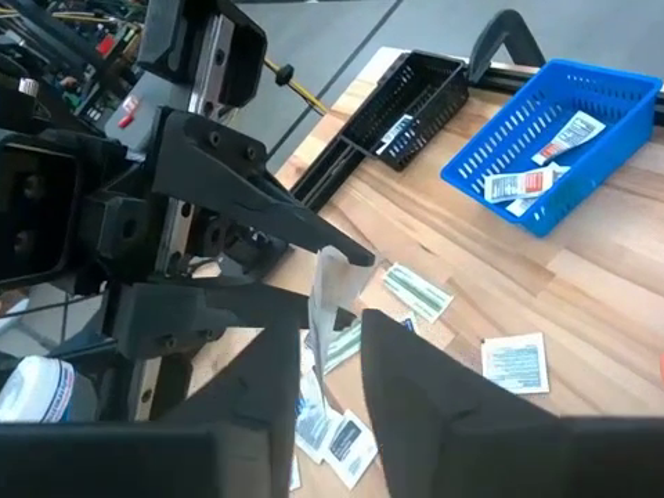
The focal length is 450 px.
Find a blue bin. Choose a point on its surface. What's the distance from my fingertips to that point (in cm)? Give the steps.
Where the fingertips would meet: pixel (334, 327), depth ≈ 10.9 cm
Blue bin: pixel (573, 87), depth ≈ 42.2 cm
Forward = object depth − fingertip depth = 42.2 − 10.9 = 31.3 cm
Right of the fingertips ≈ 25.8 cm
Down from the fingertips ≈ -17.4 cm
Distance = √(forward² + right² + down²) = √(31.3² + 25.8² + (-17.4)²) = 44.1 cm
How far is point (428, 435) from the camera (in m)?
0.069
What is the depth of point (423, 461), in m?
0.072
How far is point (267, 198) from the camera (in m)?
0.151
